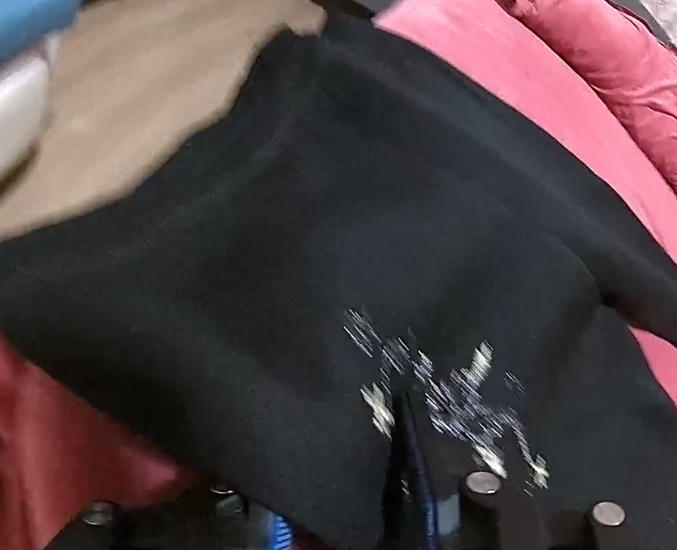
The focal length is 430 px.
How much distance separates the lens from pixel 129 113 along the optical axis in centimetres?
79.1

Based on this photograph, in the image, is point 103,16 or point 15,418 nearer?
point 15,418

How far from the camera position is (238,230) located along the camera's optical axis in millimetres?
133

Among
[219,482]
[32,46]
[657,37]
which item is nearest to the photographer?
[219,482]

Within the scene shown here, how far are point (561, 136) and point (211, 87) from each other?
0.811 meters

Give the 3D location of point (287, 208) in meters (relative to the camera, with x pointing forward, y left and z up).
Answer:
(0.148, 0.018, 0.023)

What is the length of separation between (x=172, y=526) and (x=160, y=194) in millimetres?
104

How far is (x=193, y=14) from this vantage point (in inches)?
42.07

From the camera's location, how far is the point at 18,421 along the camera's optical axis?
0.285 feet

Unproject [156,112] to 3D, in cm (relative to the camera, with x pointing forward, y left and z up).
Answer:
(82.8, 40.2, 35.8)

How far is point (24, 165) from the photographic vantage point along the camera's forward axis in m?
0.608

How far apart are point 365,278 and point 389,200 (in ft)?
0.146

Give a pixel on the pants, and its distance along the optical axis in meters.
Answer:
(335, 220), 0.156 meters

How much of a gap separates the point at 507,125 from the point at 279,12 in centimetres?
137.2

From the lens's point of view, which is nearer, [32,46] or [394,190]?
[394,190]

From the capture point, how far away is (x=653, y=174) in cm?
91.1

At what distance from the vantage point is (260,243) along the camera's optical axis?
0.134m

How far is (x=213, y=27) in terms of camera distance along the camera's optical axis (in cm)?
108.1
